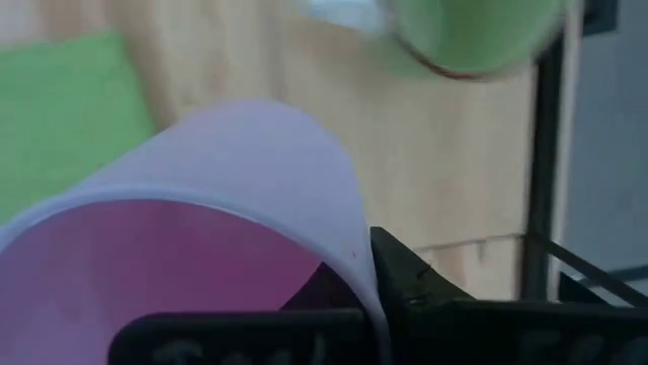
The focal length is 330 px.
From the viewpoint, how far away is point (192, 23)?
263mm

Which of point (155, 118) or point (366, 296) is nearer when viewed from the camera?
point (366, 296)

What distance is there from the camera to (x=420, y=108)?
25.6cm

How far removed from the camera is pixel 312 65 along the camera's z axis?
23.9 centimetres

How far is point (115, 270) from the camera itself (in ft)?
0.352

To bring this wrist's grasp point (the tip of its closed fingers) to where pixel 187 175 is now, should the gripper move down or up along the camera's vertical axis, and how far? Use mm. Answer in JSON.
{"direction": "up", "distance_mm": 20}

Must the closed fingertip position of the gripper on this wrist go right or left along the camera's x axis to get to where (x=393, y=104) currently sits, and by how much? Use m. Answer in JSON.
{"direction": "right", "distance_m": 0.042}

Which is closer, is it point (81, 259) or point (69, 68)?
point (81, 259)

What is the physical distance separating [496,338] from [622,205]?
1703mm

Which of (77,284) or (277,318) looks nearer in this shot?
(277,318)

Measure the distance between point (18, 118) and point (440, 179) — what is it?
335mm

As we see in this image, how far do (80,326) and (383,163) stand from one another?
213 mm

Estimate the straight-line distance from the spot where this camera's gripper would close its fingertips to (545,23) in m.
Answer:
0.131

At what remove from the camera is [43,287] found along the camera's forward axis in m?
0.086

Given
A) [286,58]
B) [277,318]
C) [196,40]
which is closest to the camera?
[277,318]

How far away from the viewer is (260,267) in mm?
138

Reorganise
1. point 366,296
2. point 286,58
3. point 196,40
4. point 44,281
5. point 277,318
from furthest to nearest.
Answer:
point 196,40 → point 286,58 → point 44,281 → point 366,296 → point 277,318

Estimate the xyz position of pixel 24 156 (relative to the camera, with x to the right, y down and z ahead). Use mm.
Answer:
(-237, -22, 258)

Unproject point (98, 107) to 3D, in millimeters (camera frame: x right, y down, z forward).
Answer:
(-176, -59, 254)

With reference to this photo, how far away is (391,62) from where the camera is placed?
24.4 centimetres

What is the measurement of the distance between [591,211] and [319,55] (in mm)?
1485

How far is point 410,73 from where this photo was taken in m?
0.248

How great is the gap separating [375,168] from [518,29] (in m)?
0.138

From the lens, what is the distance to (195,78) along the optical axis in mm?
273

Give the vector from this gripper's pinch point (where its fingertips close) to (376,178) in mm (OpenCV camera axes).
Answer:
(31, -23, 157)

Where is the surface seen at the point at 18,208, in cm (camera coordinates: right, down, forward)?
(-24.8, 1.9, 26.5)
